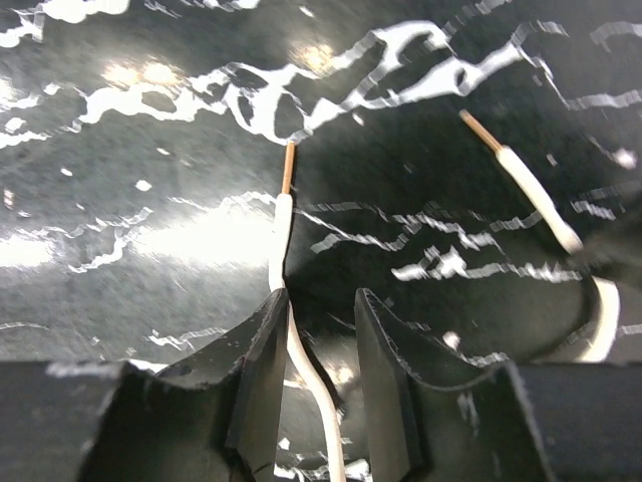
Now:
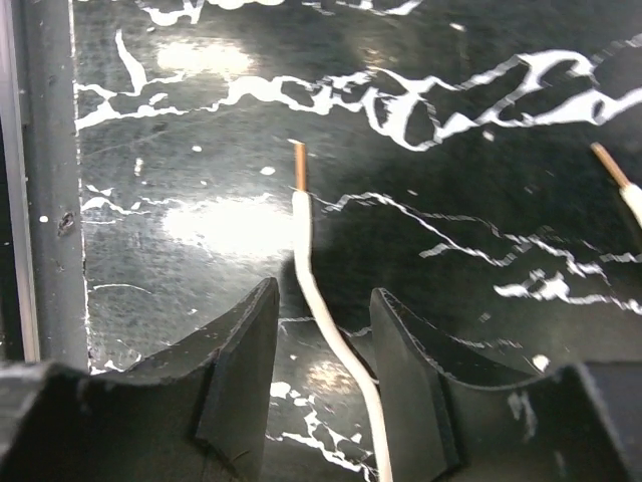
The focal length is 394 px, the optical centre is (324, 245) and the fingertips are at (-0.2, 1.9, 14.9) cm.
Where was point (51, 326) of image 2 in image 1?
out of view
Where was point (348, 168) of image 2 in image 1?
[224, 171]
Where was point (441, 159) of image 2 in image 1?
[316, 150]
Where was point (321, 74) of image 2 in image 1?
[179, 79]
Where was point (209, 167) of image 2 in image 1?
[83, 189]
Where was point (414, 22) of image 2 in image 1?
[264, 14]
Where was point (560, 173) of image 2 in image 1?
[435, 147]
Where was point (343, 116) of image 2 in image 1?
[210, 120]
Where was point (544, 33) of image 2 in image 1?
[393, 7]
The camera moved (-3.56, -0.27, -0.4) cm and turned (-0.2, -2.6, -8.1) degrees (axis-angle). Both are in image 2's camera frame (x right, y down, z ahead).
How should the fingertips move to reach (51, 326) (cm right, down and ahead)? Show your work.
Match in image 1: out of view, so can't triangulate
Estimated depth ≈ 18.2 cm
Right of the camera ≈ -12.8 cm
Down from the camera ≈ 3.8 cm
Offset = (right, down, depth) - fingertips = (-12.8, 3.8, 18.2) - (-0.2, 1.9, 14.9) = (-12.6, 1.9, 3.3) cm
Between the fingers? no
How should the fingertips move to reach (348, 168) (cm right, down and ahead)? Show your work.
Match in image 1: (224, 171)
Lens distortion: small
With the camera's turn undone = (224, 171) rotated by (0.2, 2.6, 8.1) degrees = (254, 158)
Shift in x = 254 - 348 = -94 px
Pixels from centre = 254 - 324 = -70 px
Depth = (focal length * move right - pixels from centre * move ahead) / shift = (394 * (-3.56) - (-70) * (-0.4)) / (-94) = (-1402.64 - 28) / (-94) = -1430.64 / (-94) = 15.2 cm
Right of the camera = (x - centre x) * depth / focal length = (348 - 324) * 15.2 / 394 = 0.9 cm
Down from the camera = (y - centre y) * depth / focal length = (168 - 245) * 15.2 / 394 = -3.0 cm
Offset = (right, down, depth) - fingertips = (0.9, -3.0, 15.2) - (-0.2, 1.9, 14.9) = (1.1, -4.9, 0.3) cm
Between the fingers? no
